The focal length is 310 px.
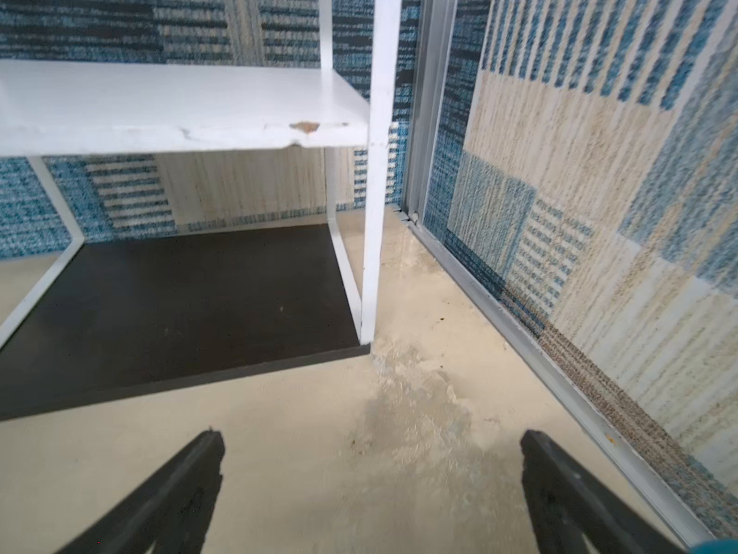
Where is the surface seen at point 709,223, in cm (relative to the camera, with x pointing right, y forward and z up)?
(21.9, 19.7, 3.2)

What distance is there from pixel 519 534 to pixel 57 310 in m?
0.41

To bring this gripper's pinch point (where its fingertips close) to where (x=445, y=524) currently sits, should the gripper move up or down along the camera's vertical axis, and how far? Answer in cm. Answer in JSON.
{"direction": "down", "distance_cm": 8.8}

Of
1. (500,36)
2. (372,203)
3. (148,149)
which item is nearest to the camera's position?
(148,149)

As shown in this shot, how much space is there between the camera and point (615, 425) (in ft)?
0.91

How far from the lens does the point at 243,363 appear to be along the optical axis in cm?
25.2

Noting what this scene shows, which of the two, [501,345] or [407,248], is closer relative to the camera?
[501,345]

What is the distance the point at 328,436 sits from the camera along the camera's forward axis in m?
0.22

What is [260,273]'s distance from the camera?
0.34 metres

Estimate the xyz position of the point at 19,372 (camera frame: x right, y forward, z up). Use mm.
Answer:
(-270, 243, -68)

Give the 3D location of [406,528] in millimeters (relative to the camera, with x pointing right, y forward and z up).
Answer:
(22, 184, -138)

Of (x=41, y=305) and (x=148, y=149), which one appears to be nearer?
(x=148, y=149)

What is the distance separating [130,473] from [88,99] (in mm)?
205

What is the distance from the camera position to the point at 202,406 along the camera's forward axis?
0.757 feet

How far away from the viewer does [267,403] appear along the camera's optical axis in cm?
23.6

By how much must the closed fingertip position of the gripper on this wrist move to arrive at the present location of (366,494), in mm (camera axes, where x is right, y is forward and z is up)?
(-3, 100, -77)

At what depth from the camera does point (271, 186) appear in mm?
449

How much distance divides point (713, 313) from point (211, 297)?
15.91 inches

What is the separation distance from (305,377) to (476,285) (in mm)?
267

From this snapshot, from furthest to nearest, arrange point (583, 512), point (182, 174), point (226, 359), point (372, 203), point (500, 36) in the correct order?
point (182, 174), point (500, 36), point (226, 359), point (372, 203), point (583, 512)

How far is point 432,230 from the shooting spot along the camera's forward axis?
515 millimetres

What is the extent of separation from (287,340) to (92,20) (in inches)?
13.81

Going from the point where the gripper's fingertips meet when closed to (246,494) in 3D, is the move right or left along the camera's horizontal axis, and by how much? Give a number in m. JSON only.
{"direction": "left", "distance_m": 0.076}

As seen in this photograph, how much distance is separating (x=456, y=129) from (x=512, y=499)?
1.262 ft

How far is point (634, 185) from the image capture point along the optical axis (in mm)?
232

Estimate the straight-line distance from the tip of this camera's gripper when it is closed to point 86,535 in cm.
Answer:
6.6
